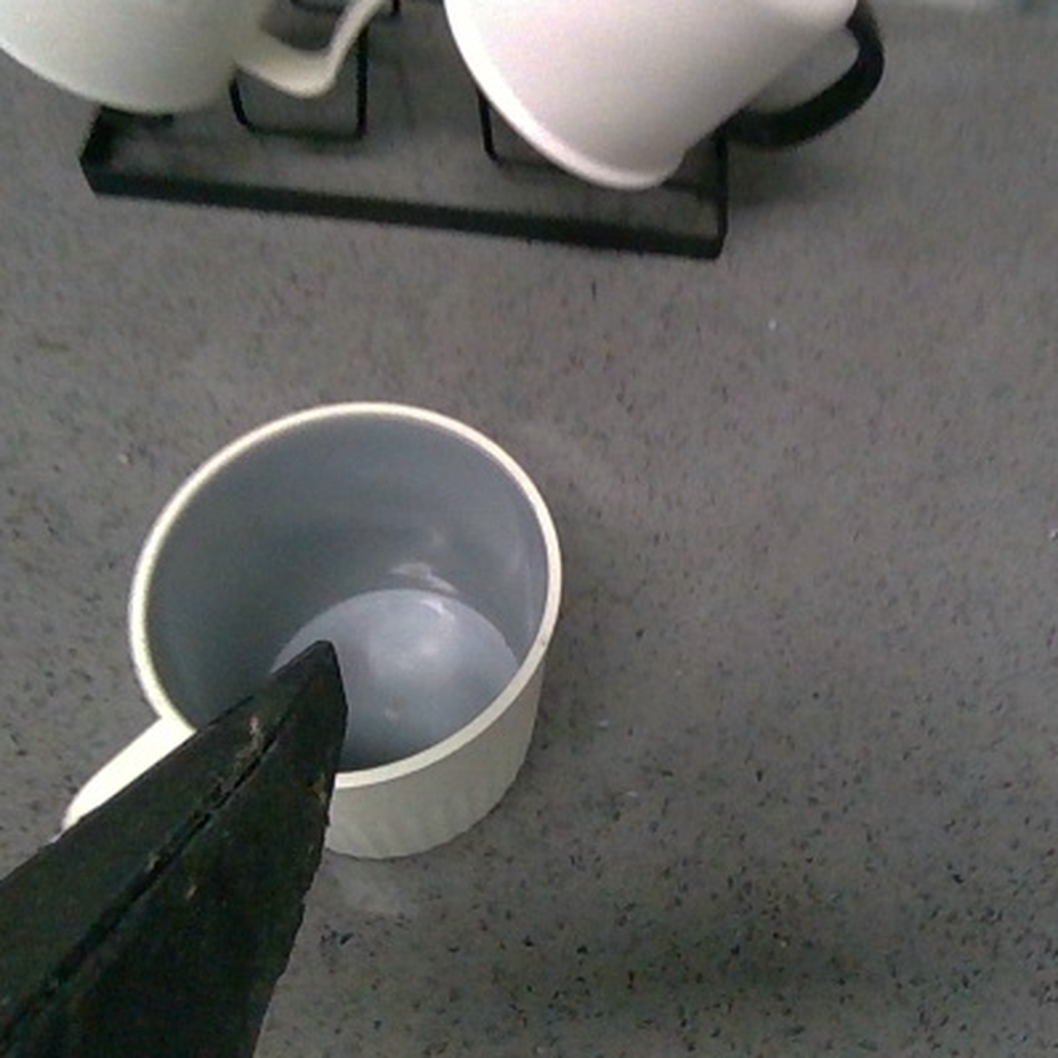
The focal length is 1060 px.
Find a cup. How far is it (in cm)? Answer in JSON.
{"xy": [370, 527], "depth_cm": 27.7}
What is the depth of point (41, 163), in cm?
36.8
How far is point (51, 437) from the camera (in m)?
0.314
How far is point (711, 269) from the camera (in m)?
0.390
